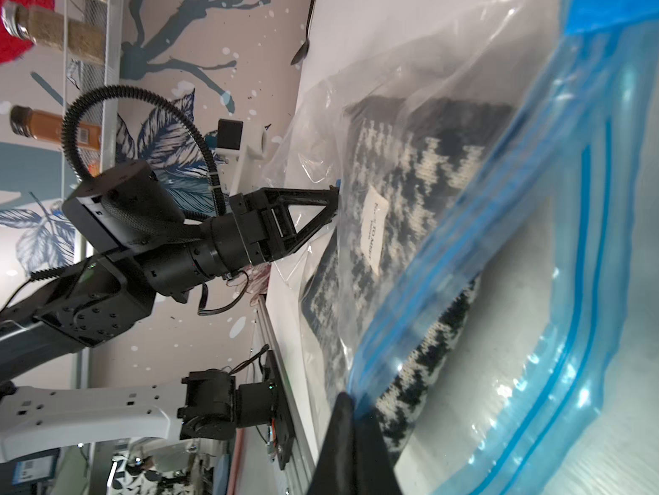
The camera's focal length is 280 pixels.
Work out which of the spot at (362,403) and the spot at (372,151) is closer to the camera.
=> The spot at (362,403)
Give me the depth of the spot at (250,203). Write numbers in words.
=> Twenty-seven centimetres
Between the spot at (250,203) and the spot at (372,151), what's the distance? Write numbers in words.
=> Twelve centimetres
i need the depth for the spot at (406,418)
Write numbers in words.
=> Seventeen centimetres
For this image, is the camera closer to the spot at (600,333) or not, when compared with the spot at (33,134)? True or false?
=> True
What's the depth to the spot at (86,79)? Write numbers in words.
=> Fifty-one centimetres
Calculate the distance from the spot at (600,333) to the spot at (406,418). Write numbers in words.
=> Eleven centimetres
